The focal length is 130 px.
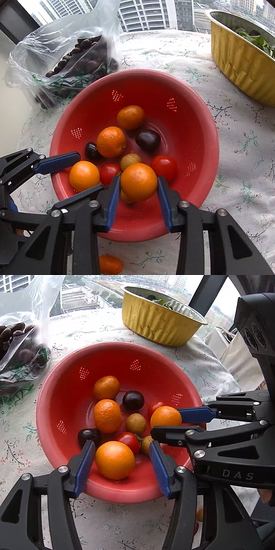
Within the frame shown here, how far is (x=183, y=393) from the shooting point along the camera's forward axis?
179mm

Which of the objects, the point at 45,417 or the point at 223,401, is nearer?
the point at 45,417

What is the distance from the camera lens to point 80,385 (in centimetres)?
16.2

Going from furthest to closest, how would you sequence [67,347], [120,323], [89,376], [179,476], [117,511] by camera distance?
1. [120,323]
2. [67,347]
3. [89,376]
4. [117,511]
5. [179,476]

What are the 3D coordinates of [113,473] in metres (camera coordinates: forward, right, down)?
(0.108, -0.021, 0.055)

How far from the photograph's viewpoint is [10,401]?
126mm

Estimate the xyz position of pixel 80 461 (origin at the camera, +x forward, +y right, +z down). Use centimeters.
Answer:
(8.1, -3.8, 3.4)

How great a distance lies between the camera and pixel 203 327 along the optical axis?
128.0 cm

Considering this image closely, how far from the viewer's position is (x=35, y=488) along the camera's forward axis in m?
0.053

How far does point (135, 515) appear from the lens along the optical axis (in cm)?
13.5

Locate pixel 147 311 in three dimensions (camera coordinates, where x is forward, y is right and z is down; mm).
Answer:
(214, 28, -209)

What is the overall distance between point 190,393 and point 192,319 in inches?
6.64

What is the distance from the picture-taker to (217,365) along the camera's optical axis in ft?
1.136

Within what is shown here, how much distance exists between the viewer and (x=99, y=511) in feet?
0.407

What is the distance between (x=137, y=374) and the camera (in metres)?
0.200

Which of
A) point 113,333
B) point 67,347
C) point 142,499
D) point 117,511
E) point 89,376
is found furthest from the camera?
point 113,333

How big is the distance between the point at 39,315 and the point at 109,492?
0.274 m

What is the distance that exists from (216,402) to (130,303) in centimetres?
27.3

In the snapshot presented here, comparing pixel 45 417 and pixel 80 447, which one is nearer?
pixel 45 417

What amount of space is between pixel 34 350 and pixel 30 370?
37 mm

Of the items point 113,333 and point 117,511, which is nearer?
point 117,511

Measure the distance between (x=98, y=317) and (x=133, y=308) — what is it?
0.117m

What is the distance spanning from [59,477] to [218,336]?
3.552 ft
